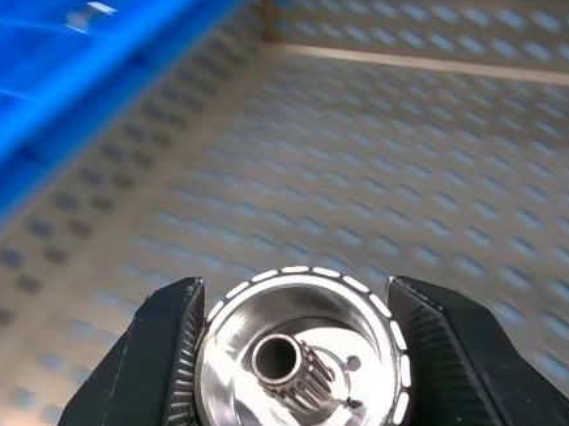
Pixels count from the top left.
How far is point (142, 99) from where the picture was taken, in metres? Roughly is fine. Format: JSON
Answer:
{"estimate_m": 0.26}
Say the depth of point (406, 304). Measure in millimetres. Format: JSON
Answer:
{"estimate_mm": 89}
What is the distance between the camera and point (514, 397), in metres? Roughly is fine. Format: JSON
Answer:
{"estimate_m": 0.06}
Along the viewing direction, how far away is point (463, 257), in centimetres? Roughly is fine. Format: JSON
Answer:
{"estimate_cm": 20}
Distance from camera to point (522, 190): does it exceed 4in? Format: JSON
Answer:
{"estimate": true}
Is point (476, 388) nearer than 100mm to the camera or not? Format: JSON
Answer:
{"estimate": true}
